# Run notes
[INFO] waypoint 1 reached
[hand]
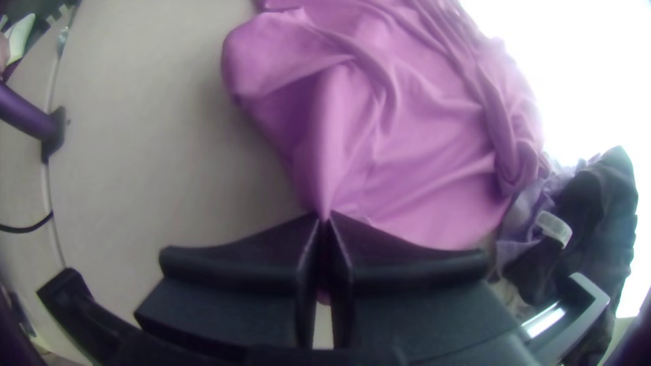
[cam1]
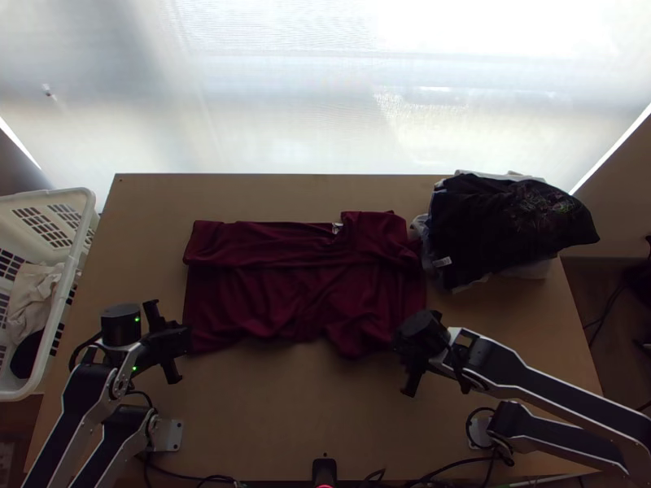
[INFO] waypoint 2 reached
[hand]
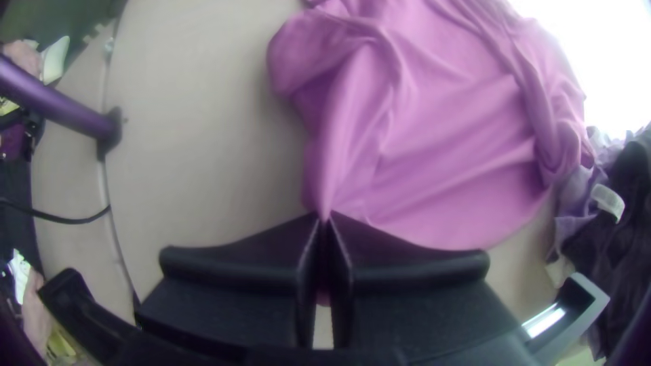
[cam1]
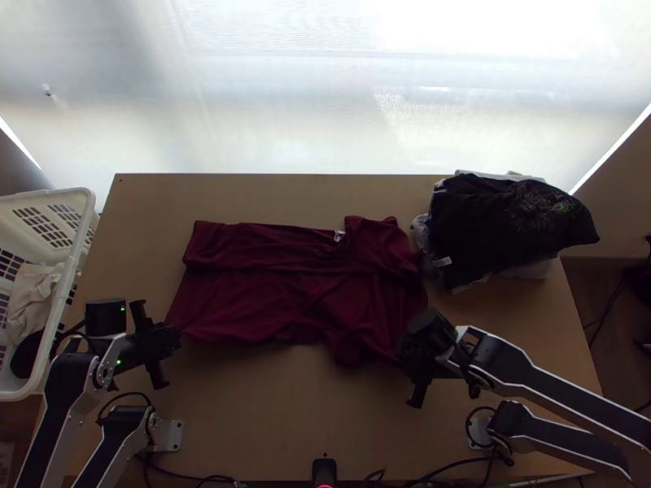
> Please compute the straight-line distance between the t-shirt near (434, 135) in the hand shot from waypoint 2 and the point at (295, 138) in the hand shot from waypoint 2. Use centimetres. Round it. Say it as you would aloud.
ten centimetres
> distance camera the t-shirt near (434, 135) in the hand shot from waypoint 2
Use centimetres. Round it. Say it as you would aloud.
sixteen centimetres
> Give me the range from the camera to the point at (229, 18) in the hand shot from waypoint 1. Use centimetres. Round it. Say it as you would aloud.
eighteen centimetres
